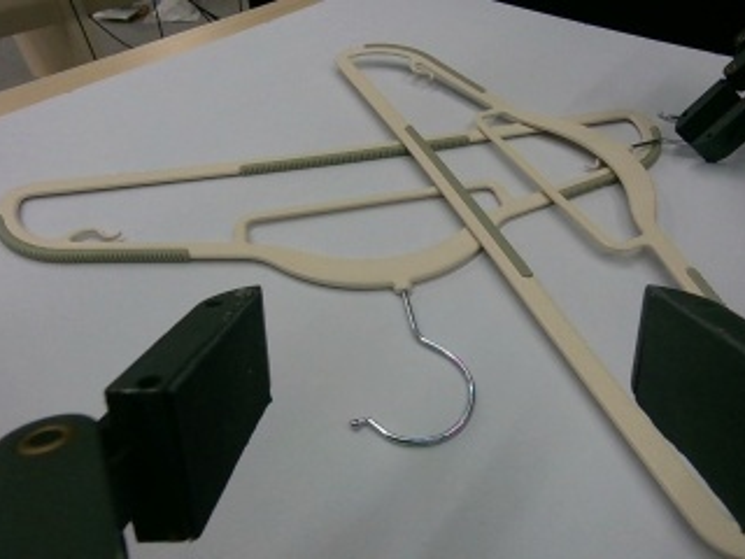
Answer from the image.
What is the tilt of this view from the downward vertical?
~44 deg
